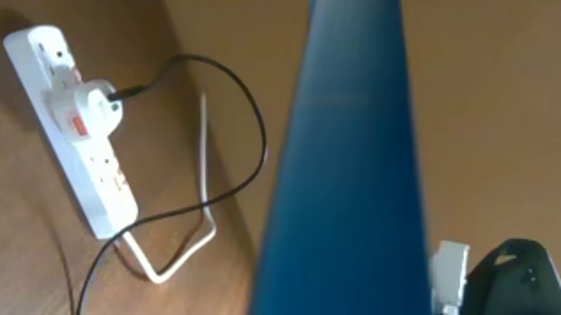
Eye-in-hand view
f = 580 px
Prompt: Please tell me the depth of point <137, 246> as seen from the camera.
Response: Close to 0.665 metres.

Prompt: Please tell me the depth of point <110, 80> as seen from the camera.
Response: Close to 0.710 metres.

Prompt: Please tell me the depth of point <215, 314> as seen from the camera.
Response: Close to 0.822 metres.

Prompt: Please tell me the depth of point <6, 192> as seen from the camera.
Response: Close to 0.500 metres.

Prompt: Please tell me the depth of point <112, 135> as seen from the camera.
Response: Close to 0.682 metres.

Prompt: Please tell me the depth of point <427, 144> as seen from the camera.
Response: Close to 0.906 metres.

